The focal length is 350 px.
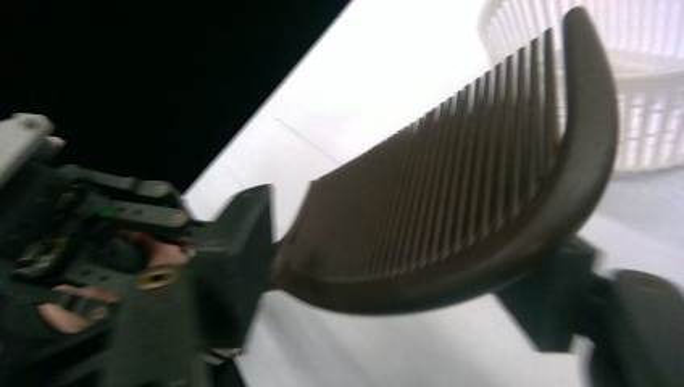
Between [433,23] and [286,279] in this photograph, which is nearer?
[286,279]

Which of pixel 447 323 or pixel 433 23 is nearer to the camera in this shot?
pixel 447 323

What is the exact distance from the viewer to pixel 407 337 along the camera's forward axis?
0.245 metres

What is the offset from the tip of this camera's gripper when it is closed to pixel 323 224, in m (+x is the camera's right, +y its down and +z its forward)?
(-0.015, 0.005, 0.011)

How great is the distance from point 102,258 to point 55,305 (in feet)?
0.097

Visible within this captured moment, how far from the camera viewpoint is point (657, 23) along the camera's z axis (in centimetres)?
21.0

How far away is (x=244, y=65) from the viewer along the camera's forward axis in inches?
42.70

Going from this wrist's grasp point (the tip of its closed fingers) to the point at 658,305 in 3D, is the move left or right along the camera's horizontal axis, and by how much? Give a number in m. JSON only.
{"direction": "right", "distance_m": 0.047}

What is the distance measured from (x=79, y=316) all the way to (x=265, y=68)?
1081mm

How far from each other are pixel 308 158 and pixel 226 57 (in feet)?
2.647

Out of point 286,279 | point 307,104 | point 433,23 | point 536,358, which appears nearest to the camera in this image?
point 286,279

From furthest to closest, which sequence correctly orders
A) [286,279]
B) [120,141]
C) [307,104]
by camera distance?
1. [120,141]
2. [307,104]
3. [286,279]

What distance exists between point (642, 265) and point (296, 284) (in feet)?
0.671

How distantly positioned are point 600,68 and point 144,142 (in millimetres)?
1141

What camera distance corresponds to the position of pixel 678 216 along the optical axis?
7.63 inches

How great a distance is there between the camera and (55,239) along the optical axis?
0.174 metres

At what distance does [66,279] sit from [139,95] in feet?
3.095

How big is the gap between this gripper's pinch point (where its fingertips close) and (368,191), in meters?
0.017

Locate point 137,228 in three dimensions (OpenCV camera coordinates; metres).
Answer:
(-0.107, 0.019, 0.184)

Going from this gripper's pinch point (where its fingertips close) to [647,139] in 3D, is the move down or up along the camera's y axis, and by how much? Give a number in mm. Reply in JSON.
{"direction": "up", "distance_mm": 34}

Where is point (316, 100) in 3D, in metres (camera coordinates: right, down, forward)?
(-0.030, -0.115, 0.438)

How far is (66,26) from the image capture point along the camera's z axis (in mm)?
802

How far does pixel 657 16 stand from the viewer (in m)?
0.207

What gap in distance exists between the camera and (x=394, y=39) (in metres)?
0.410

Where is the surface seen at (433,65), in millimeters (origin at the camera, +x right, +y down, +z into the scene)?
(93, -130, 356)

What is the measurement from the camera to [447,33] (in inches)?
14.39

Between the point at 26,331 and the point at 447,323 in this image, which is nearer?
the point at 26,331
